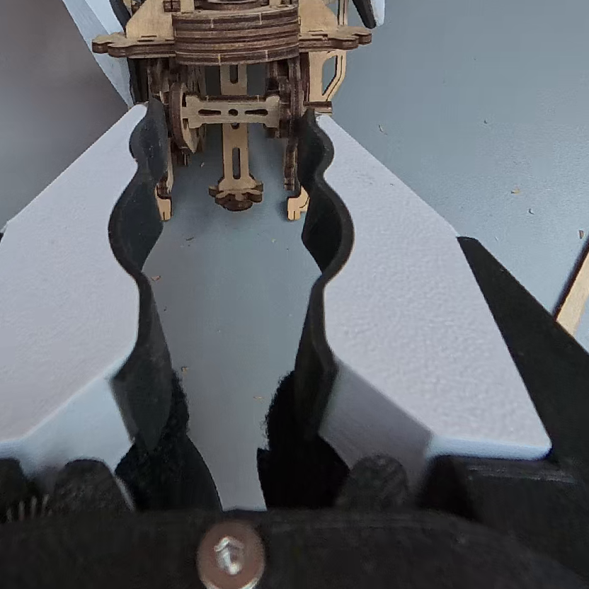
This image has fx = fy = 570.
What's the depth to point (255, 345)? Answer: about 7.7 in
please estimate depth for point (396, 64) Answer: about 8.2 in
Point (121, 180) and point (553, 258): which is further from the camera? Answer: point (553, 258)
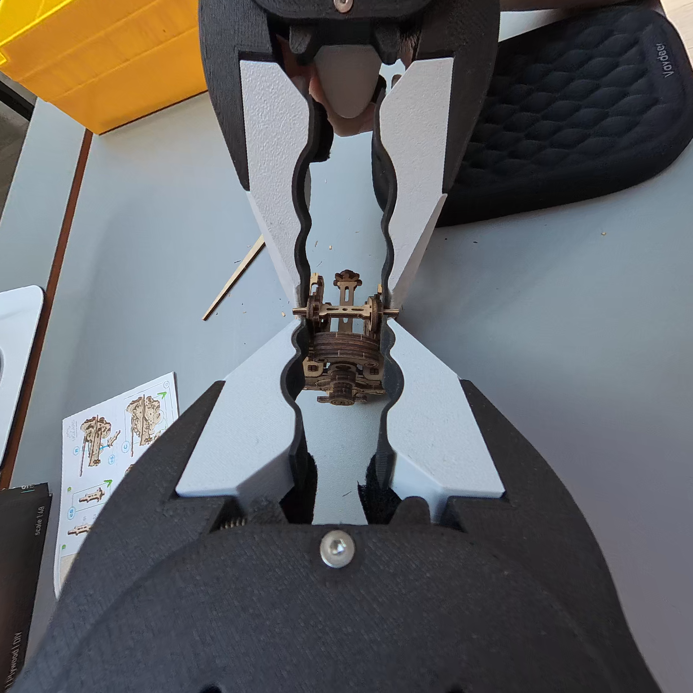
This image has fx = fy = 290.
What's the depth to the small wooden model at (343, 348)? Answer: about 5.1 in
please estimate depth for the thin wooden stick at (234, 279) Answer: about 9.9 in
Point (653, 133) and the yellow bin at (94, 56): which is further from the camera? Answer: the yellow bin at (94, 56)
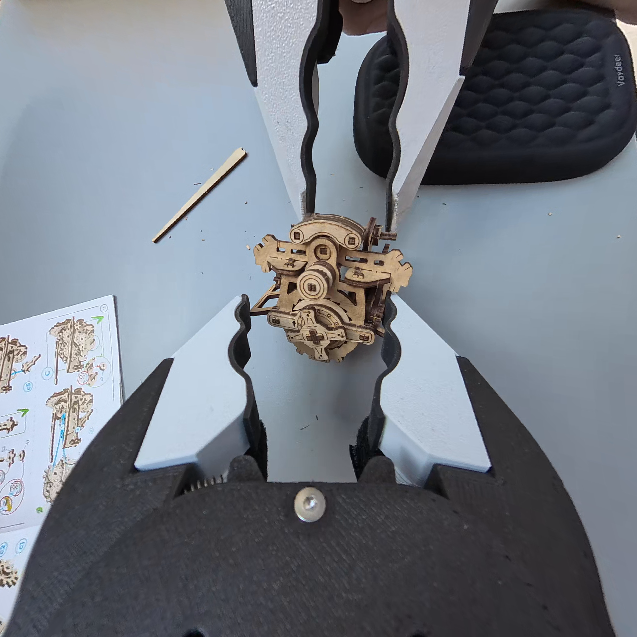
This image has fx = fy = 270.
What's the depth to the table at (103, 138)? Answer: about 9.5 in
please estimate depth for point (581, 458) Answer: about 6.1 in
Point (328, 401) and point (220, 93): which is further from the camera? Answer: point (220, 93)
